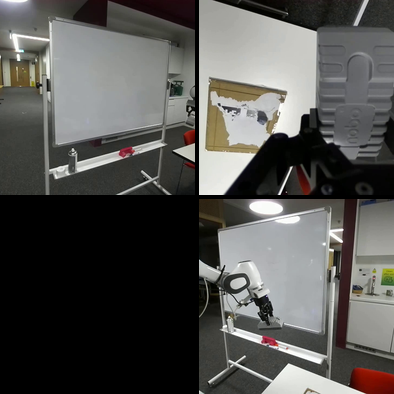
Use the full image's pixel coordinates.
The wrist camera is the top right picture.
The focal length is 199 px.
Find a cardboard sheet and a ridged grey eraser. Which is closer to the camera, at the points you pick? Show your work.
Cardboard sheet: pixel (216, 127), depth ≈ 58.6 cm
Ridged grey eraser: pixel (358, 89), depth ≈ 13.8 cm
Comparison: 13.8 < 58.6
Answer: ridged grey eraser
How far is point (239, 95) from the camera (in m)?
0.533
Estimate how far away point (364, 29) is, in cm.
13.3
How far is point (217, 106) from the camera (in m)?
0.543
